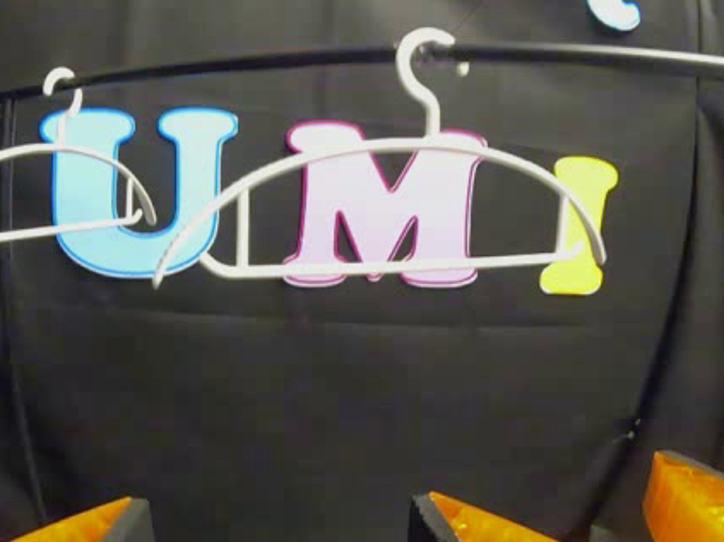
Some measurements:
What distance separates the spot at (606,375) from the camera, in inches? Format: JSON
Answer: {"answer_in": 42.9}
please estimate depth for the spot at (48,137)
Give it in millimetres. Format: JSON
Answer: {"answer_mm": 771}
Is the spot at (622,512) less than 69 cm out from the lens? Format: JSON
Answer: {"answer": false}
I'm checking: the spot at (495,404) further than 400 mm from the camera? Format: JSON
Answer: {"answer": true}
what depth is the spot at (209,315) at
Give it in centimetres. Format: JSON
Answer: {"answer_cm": 89.6}
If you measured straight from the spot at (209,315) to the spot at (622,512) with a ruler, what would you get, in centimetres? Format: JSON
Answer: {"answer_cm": 112.8}
